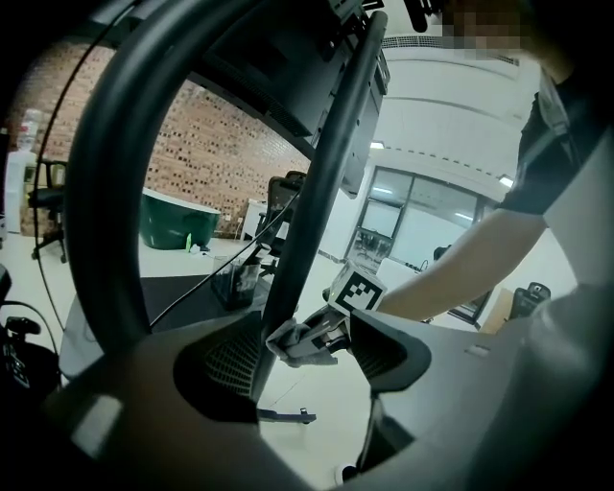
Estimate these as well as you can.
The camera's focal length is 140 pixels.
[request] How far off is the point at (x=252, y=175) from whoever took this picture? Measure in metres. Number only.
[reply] 2.54
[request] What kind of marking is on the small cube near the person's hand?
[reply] A black and white square-coded pattern
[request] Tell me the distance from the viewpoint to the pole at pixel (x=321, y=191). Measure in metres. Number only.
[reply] 0.19
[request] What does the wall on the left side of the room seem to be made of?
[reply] It seems to be made of bricks.
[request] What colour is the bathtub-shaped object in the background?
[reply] Dark green
